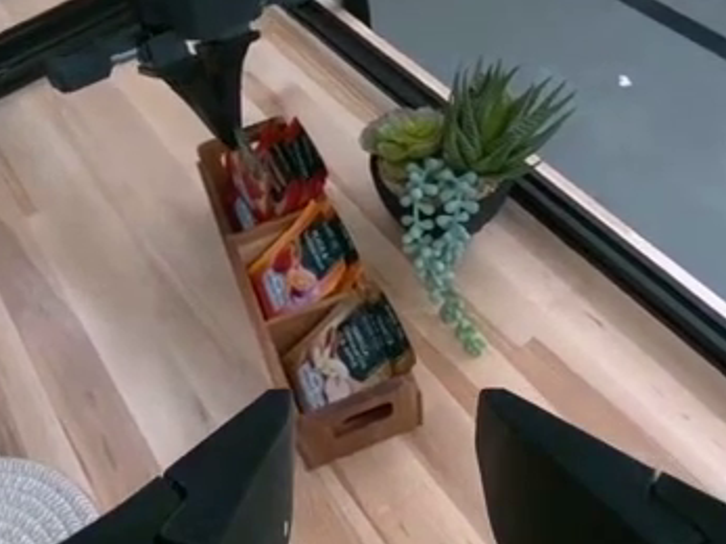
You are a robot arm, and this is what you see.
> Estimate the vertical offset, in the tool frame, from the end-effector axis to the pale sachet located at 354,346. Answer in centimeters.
down: 11.5 cm
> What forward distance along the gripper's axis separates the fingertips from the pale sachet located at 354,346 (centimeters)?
27.3 cm
